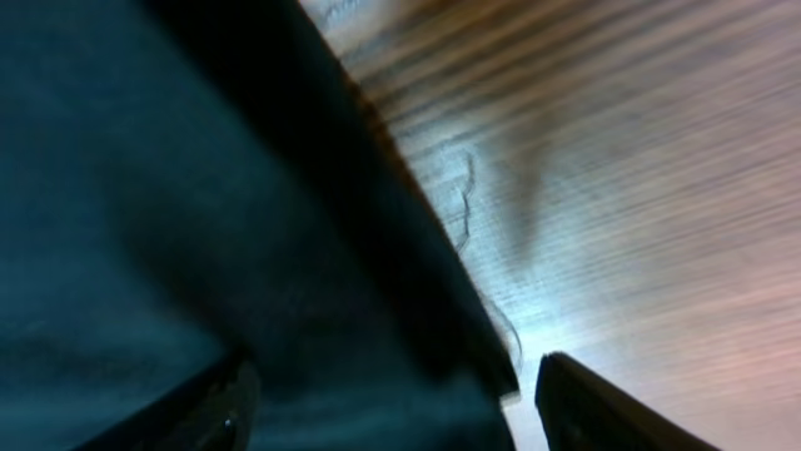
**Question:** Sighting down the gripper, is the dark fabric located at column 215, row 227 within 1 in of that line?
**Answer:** No

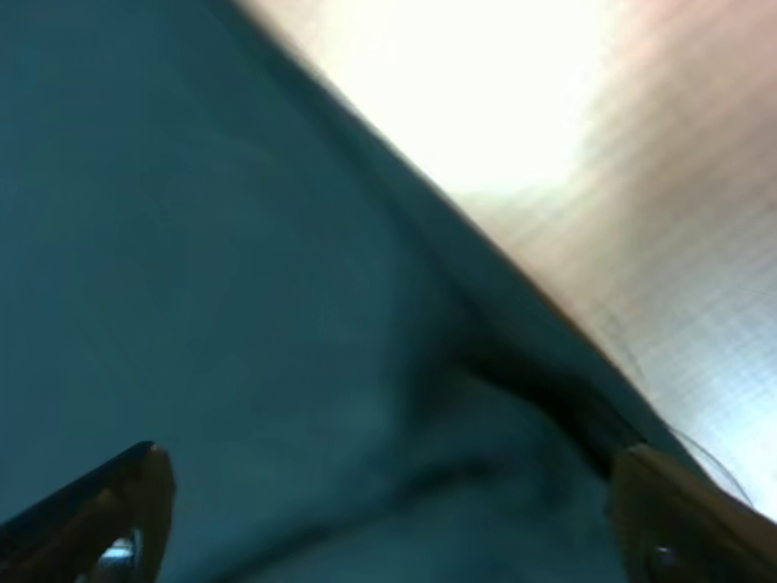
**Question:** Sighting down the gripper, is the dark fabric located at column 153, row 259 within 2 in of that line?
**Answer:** No

